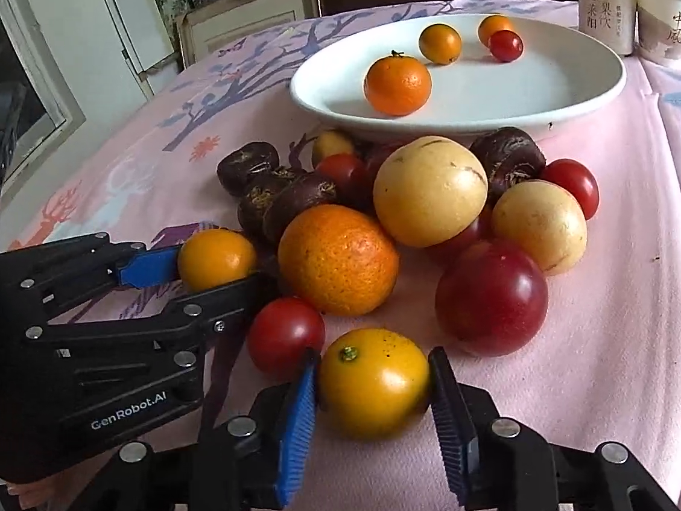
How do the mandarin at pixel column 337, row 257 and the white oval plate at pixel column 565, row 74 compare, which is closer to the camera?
mandarin
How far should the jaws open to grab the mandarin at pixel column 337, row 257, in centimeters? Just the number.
4.5
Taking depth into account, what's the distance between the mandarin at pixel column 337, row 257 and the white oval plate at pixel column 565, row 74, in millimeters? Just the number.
254
